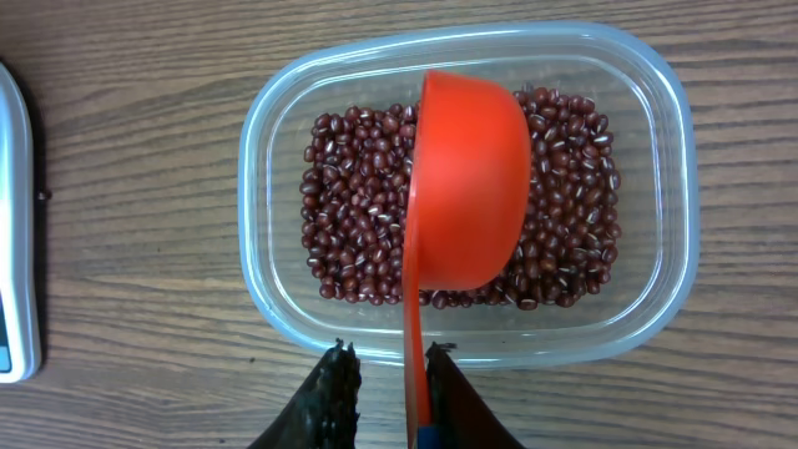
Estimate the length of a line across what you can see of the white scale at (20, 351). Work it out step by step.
Real size ≈ 17.7 cm
Edges: (20, 92), (20, 379)
Apparent size = 379 - 92 = 287 px
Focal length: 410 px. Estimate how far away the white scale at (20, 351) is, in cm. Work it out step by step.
Depth = focal length · real size / apparent size = 410 · 17.7 / 287 = 25.3 cm
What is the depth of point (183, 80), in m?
0.245
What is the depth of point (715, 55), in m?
0.192
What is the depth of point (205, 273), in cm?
23.8
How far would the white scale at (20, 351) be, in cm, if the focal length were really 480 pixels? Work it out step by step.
Depth = focal length · real size / apparent size = 480 · 17.7 / 287 = 29.6 cm
